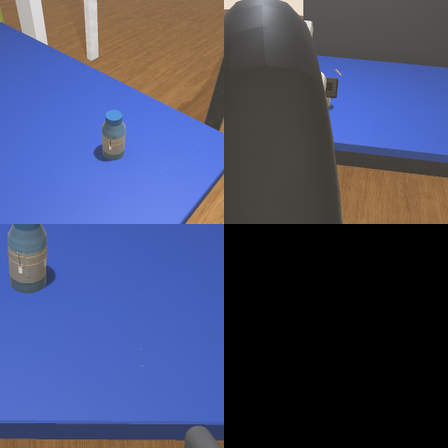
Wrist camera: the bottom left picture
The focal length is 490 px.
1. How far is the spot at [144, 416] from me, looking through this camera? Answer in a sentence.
The spot at [144, 416] is at a depth of 18.2 inches.
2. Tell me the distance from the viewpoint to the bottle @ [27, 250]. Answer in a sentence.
As far as I can tell, the bottle @ [27, 250] is 20.7 inches from the camera.
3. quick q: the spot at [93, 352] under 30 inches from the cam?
Yes
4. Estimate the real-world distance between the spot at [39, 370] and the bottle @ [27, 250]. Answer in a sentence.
A string stretched from the spot at [39, 370] to the bottle @ [27, 250] would measure 5.3 inches.
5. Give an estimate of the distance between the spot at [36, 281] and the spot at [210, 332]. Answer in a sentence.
The spot at [36, 281] and the spot at [210, 332] are 7.9 inches apart.
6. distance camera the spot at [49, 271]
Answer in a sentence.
The depth of the spot at [49, 271] is 23.6 inches.
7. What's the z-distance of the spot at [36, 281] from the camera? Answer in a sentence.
The distance between the lens and the spot at [36, 281] is 22.1 inches.
